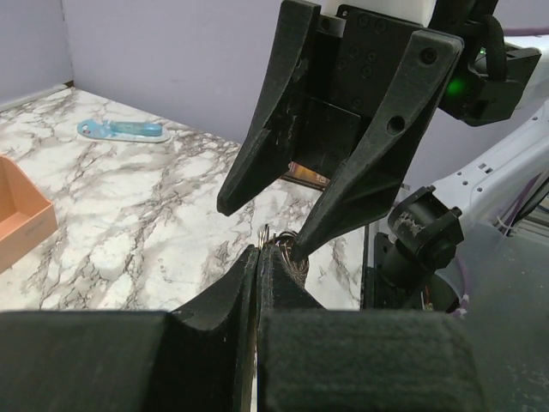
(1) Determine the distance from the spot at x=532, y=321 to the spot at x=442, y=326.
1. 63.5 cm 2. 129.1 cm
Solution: 1
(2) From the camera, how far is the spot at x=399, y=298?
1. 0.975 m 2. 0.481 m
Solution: 2
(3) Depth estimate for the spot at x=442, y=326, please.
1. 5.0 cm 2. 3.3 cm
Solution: 2
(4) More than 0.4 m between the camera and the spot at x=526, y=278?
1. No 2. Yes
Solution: 2
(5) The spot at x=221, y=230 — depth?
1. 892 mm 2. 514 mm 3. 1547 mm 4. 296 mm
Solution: 2
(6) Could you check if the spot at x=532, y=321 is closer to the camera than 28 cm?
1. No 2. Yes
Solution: 1
